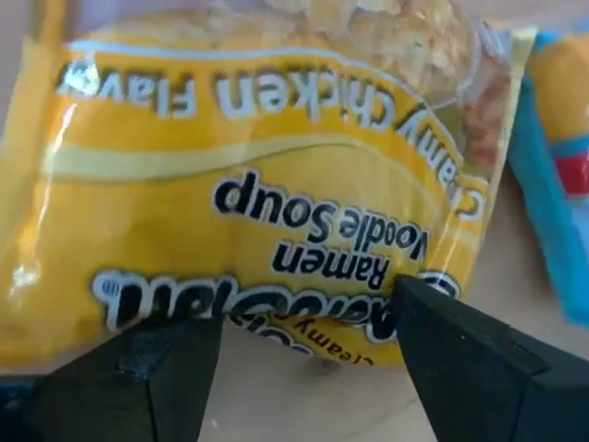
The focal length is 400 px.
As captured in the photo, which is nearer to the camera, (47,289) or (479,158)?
(47,289)

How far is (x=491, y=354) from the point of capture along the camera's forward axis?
6.7cm

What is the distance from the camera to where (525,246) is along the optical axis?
15.2 cm

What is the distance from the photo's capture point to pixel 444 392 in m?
0.081

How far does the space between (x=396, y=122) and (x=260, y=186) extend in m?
0.037

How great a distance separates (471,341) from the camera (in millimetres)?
72

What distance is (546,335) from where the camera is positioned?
15.6 cm

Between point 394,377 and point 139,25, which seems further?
point 394,377

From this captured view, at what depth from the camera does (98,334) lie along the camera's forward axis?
0.220 feet

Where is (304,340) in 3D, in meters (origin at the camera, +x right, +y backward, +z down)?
(0.002, -0.098, 0.030)

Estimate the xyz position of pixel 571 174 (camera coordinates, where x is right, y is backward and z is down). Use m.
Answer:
(0.091, -0.136, -0.015)

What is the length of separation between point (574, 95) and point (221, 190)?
0.406ft

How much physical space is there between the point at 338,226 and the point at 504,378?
0.129 ft

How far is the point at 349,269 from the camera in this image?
0.089 metres

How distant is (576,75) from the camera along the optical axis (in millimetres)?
130

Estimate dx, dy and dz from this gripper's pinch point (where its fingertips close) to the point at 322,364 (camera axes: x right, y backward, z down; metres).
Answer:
(0.004, -0.010, 0.023)

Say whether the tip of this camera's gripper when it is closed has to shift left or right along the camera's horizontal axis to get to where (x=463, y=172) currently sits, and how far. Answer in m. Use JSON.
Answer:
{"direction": "right", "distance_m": 0.042}

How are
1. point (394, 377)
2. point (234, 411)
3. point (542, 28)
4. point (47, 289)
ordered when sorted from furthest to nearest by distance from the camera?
point (542, 28) → point (394, 377) → point (234, 411) → point (47, 289)

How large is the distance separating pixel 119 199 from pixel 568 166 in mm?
140

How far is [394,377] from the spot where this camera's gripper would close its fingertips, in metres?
0.046

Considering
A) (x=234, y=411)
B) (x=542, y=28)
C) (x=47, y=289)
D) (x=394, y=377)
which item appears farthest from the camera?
(x=542, y=28)

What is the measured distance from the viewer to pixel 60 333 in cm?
6.5

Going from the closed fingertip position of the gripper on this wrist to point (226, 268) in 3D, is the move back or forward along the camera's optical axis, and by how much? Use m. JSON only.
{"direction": "back", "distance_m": 0.034}

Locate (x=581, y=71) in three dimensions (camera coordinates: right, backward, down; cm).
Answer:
(9.0, -13.0, -4.7)

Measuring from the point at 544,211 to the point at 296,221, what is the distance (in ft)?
0.359

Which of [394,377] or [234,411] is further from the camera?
[394,377]

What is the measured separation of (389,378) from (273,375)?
0.132 feet
